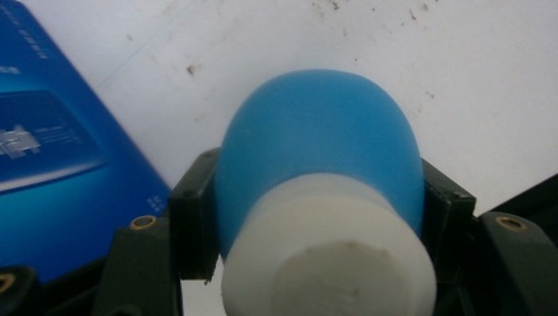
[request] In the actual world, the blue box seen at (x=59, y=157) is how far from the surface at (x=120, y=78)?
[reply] 9.5cm
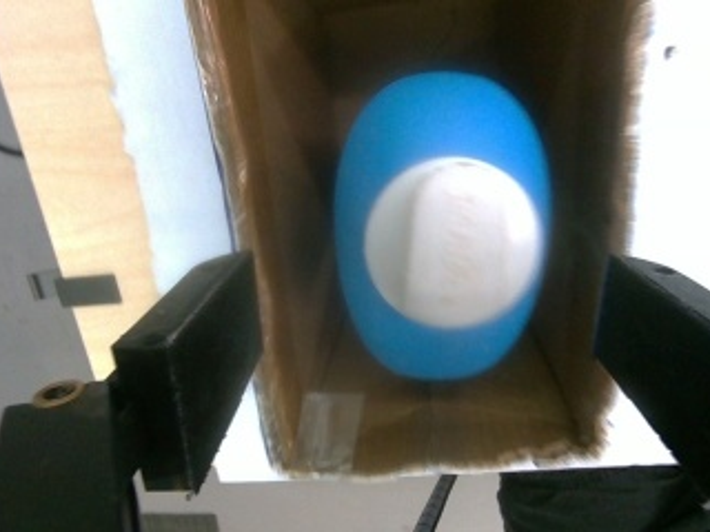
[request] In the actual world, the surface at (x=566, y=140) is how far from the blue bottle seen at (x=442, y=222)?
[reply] 6.1cm
